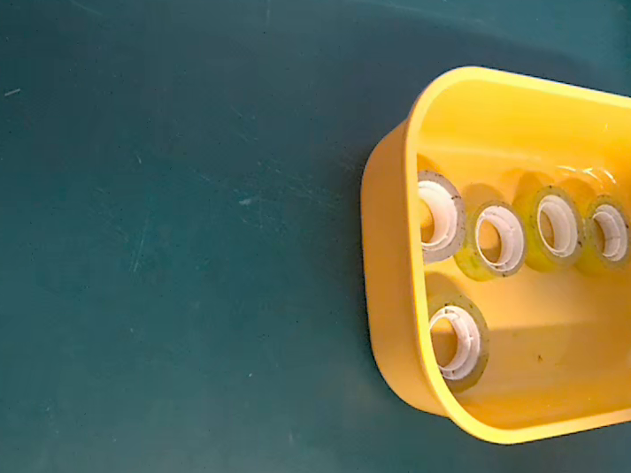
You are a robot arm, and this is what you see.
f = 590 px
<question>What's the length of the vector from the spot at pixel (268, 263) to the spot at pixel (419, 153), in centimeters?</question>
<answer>About 10.4 cm, straight-line.</answer>
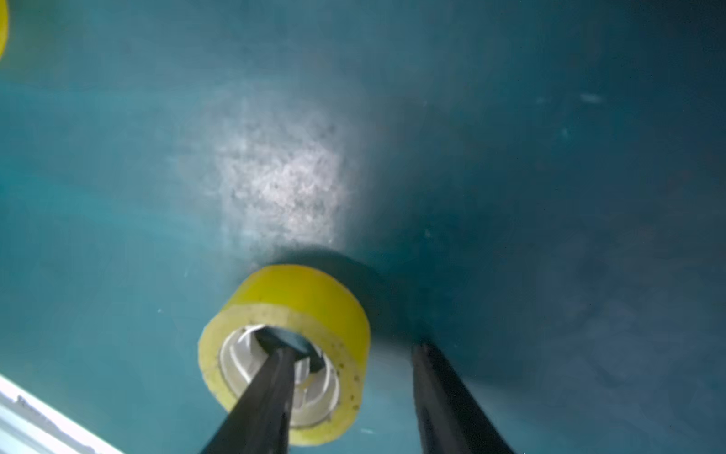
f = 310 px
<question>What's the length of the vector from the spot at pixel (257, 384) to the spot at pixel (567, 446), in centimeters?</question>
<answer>About 9.9 cm, straight-line.</answer>
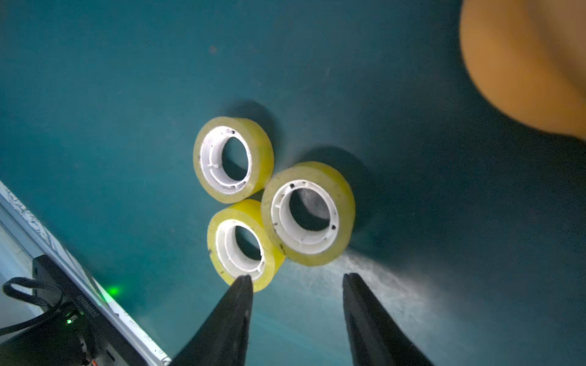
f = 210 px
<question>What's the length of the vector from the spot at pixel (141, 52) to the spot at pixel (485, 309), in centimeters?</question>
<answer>About 24.9 cm, straight-line.</answer>
